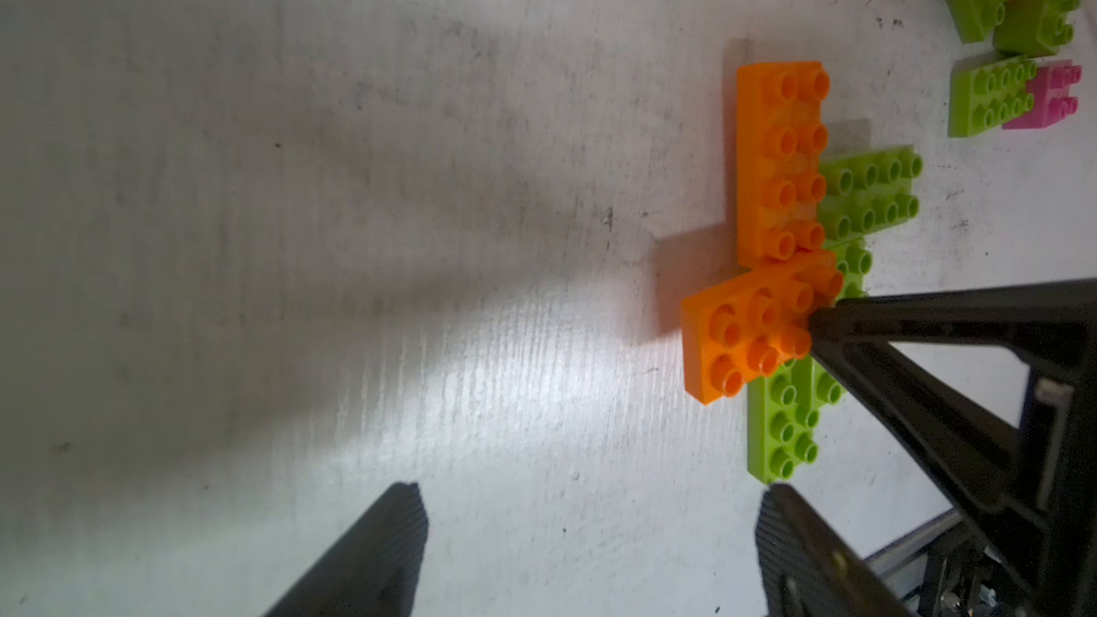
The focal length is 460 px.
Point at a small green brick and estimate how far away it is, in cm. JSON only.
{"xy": [991, 97], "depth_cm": 23.9}
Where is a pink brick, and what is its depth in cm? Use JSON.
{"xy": [1051, 85], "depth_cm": 25.1}
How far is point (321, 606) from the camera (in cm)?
6.3
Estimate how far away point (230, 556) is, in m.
0.109
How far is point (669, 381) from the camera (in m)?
0.171
